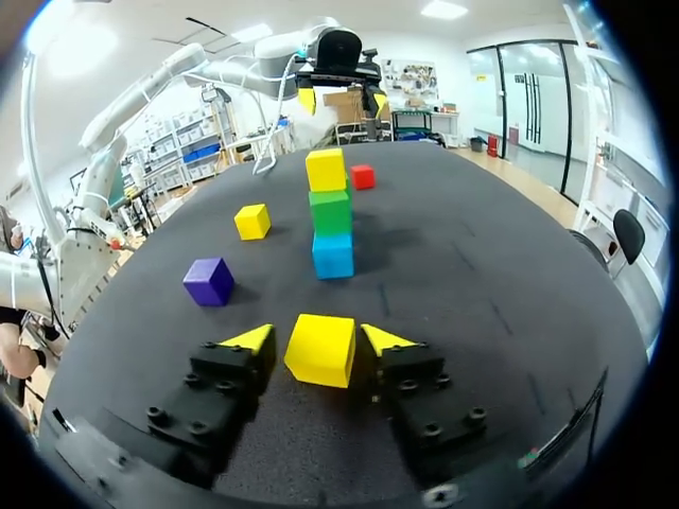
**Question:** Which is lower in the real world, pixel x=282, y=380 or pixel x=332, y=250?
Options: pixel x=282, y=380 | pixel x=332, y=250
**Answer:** pixel x=282, y=380

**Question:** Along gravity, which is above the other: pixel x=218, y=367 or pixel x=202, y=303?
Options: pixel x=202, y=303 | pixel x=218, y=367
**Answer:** pixel x=218, y=367

